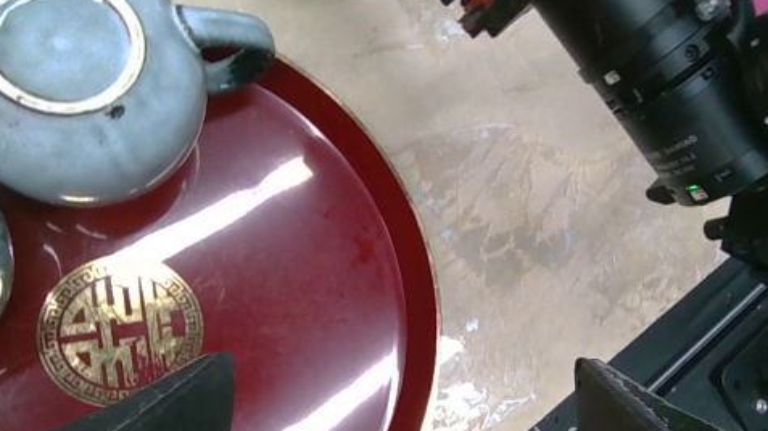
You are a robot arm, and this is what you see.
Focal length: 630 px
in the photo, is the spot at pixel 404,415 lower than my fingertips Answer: yes
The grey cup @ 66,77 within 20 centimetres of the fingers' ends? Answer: yes
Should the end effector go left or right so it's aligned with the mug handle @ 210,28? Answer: left
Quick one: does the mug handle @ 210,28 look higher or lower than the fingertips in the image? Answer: higher
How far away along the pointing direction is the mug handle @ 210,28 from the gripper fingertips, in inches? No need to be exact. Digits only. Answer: 6
